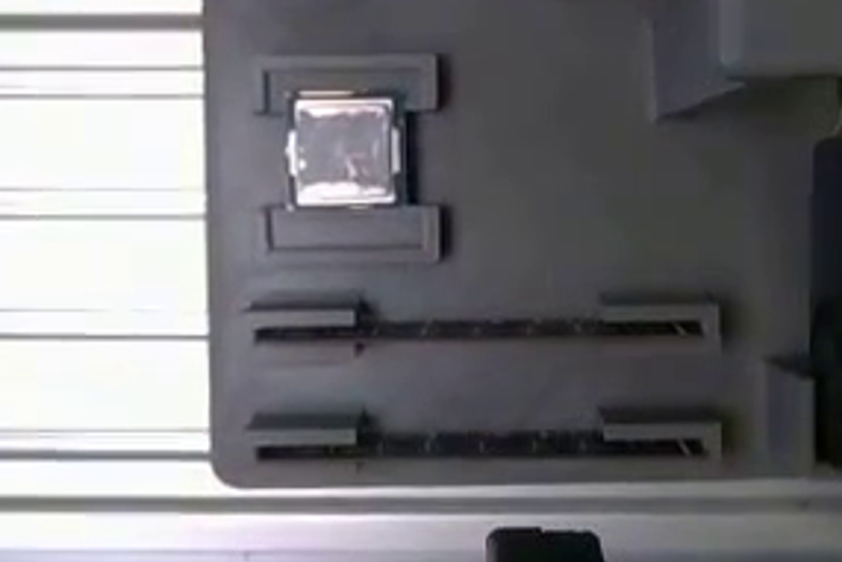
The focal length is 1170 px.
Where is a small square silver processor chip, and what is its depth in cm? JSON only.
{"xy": [340, 136], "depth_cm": 35.7}
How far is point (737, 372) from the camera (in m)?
0.368
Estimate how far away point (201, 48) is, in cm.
37.5
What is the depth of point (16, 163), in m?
0.376
